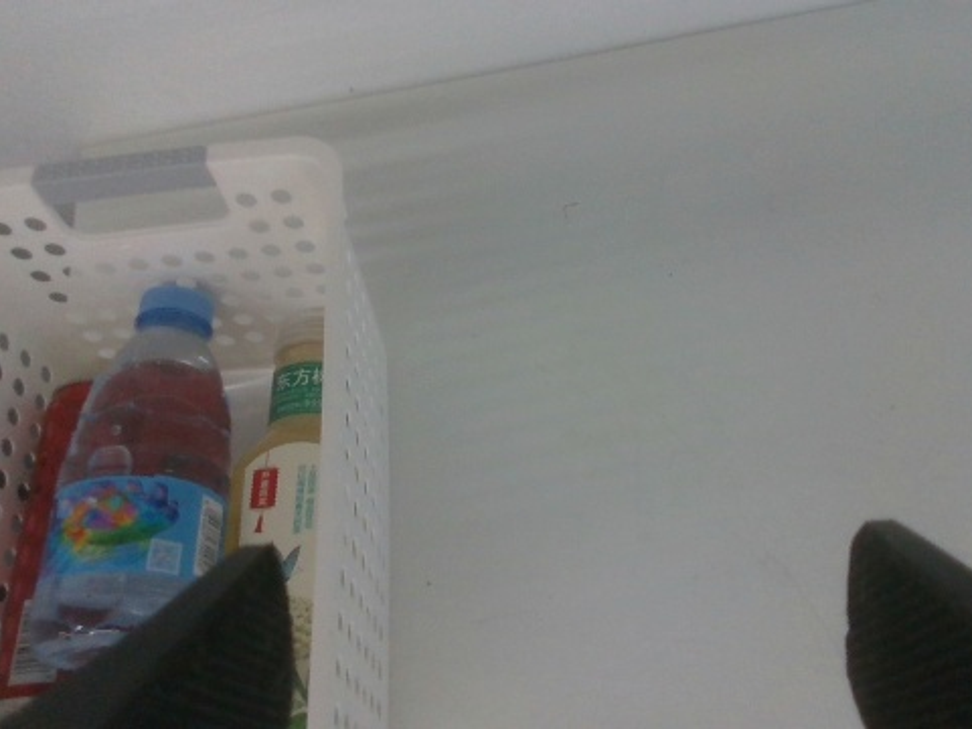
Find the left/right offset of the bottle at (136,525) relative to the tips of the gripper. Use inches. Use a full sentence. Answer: The sideways correction needed to align the end effector with the bottle at (136,525) is 6.3 in left.
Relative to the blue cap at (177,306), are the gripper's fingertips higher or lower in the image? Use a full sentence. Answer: The gripper's fingertips are lower in the image.
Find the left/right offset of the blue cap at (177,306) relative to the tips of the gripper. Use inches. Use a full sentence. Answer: The sideways correction needed to align the end effector with the blue cap at (177,306) is 6.9 in left.
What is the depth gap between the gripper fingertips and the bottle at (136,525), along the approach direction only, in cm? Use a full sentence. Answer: Only counting the approach direction, the bottle at (136,525) is forward of the fingertip plane by 20.4 cm.
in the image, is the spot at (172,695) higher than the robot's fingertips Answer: No.
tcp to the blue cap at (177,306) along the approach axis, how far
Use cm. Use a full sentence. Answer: To be level with the blue cap at (177,306), the gripper must still advance 30.4 cm.
